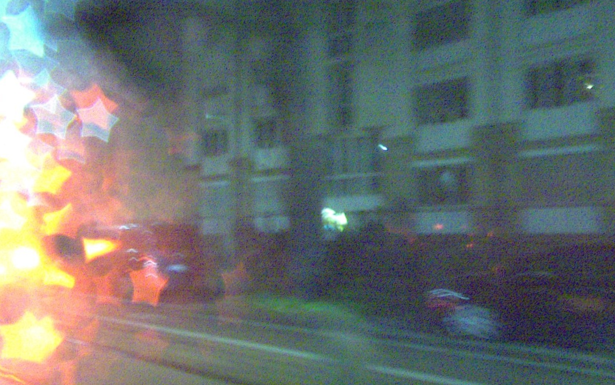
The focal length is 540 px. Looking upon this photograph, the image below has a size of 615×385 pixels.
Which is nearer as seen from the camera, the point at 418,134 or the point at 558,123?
the point at 558,123

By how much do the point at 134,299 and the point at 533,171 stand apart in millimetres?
13061

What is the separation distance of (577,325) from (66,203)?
113 ft

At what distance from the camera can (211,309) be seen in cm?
1108

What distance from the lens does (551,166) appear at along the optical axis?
58.6ft

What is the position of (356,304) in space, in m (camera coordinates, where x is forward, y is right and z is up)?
(9.93, 0.90, -2.01)

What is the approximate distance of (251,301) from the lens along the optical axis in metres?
10.7

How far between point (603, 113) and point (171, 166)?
2712cm

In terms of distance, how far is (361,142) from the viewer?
24.2m

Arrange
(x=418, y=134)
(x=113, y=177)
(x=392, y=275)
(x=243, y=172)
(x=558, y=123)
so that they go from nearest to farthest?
(x=392, y=275)
(x=558, y=123)
(x=418, y=134)
(x=243, y=172)
(x=113, y=177)

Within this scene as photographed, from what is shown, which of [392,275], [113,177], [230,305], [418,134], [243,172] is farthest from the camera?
[113,177]

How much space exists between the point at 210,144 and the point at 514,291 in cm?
2163

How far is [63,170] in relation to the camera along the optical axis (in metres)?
36.4

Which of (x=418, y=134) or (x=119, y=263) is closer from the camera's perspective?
(x=119, y=263)

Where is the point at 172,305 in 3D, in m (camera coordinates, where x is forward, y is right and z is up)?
(11.86, -3.07, -2.50)

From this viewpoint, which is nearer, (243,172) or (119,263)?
(119,263)

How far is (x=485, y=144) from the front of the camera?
1902 cm

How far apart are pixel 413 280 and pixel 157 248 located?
21.3 ft

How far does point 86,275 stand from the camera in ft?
46.5

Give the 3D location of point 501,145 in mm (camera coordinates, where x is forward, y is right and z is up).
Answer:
(18735, 6412, 1490)

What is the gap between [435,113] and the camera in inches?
803

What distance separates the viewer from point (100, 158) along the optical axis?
1318 inches

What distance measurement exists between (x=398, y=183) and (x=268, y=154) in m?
6.89
